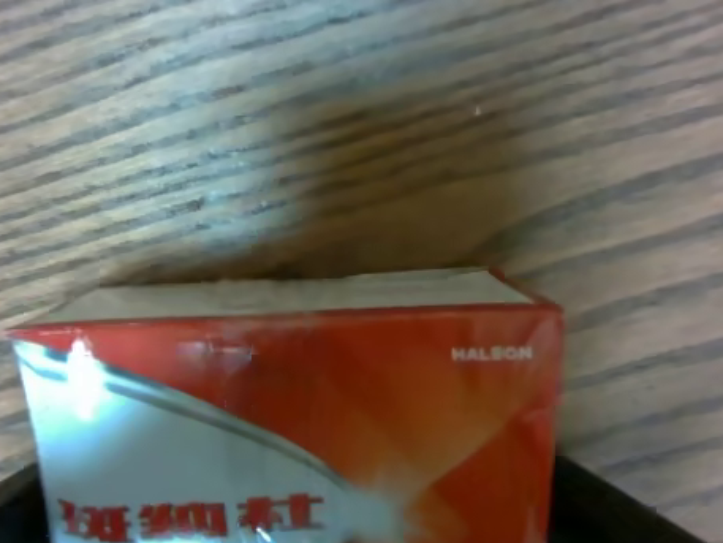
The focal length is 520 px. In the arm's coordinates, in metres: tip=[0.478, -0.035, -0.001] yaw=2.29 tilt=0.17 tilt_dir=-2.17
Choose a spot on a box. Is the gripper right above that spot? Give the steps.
Box: at (290, 425)
Spot straight below the gripper: (298, 452)
Gap right in the image ≈ 0.001 m
Gap up in the image ≈ 0.024 m
Image right, in the arm's axes = (cos(yaw), sin(yaw)) = (cos(2.29), sin(2.29)) = (-0.659, 0.752)
Image up, in the arm's axes = (-sin(yaw), cos(yaw)) = (-0.752, -0.659)
Move = gap right × image right + gap up × image up = 0.001 × (-0.659, 0.752) + 0.024 × (-0.752, -0.659) = (-0.019, -0.015) m
Target = tip + move = (0.478, -0.035) + (-0.019, -0.015) = (0.459, -0.050) m
Length of the move = √((-0.019)² + (-0.015)²) = 0.024 m
Lined up (within 0.02 m)? 0.024 ≥ 0.02, so no
